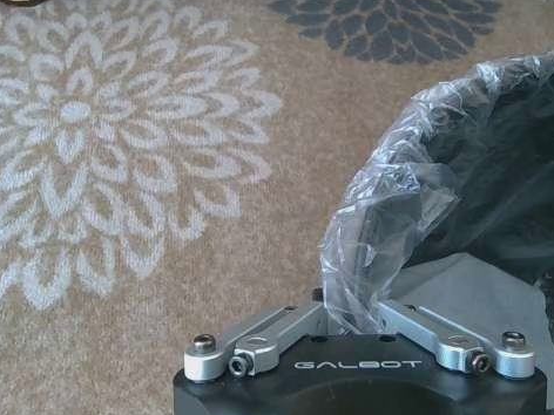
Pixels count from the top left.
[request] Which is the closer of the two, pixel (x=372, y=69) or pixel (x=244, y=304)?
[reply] pixel (x=244, y=304)
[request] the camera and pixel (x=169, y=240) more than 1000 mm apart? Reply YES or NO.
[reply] NO
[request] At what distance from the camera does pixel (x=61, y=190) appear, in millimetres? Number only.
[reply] 478
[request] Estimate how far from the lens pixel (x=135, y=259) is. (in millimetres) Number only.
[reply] 444
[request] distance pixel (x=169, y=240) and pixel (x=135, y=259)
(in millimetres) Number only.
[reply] 35
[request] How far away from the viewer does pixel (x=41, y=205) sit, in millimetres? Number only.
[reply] 469
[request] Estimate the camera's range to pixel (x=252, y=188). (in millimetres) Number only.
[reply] 488
